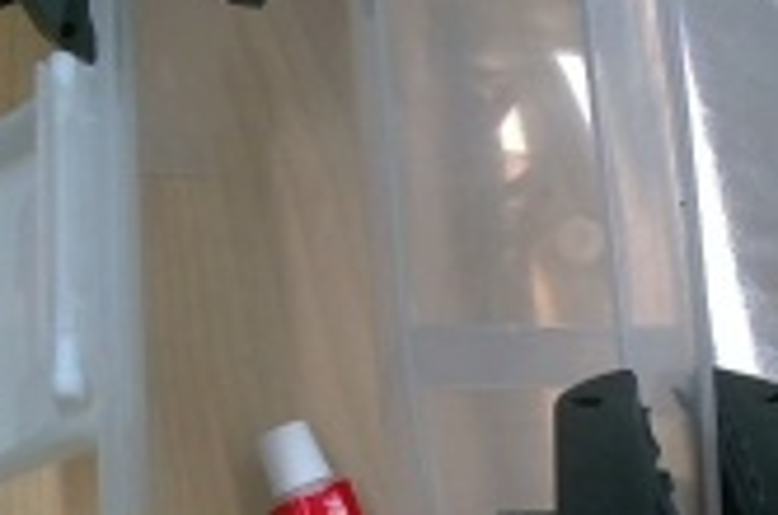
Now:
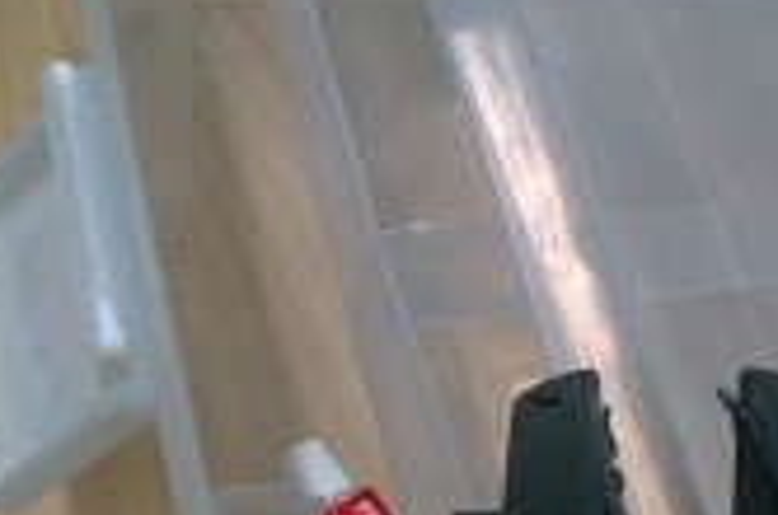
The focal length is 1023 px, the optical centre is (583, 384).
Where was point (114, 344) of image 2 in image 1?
[69, 386]
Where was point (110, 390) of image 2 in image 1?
[65, 420]
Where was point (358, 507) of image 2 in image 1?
[328, 502]
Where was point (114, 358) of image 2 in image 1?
[68, 397]
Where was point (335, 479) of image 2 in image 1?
[314, 465]
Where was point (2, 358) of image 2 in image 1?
out of view
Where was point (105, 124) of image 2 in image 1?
[91, 136]
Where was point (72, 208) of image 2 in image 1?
[47, 231]
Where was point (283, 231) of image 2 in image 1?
[315, 176]
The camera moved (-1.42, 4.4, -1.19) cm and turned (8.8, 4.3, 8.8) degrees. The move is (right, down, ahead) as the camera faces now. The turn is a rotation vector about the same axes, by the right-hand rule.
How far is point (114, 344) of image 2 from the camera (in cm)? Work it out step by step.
In image 1: (69, 386)
Lens distortion: small
Corrected for the turn = (69, 386) rotated by (-8.8, -4.3, -8.8) degrees = (-22, 638)
Disparity in y = 638 − 344 = 294 px
Pixels from centre = 638 − 384 = 254 px
Depth = (focal length × move down − pixels from centre × move ahead) / disparity = (1023 × 4.4 − 254 × (-1.19)) / 294 = (4501.2 − (-302.26)) / 294 = 4803.46 / 294 = 16.3 cm
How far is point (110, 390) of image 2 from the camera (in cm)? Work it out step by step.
In image 1: (65, 420)
Lens distortion: small
Corrected for the turn = (65, 420) rotated by (-8.8, -4.3, -8.8) degrees = (-24, 675)
Disparity in y = 675 − 390 = 285 px
Pixels from centre = 675 − 384 = 291 px
Depth = (focal length × move down − pixels from centre × move ahead) / disparity = (1023 × 4.4 − 291 × (-1.19)) / 285 = (4501.2 − (-346.29)) / 285 = 4847.49 / 285 = 17.0 cm
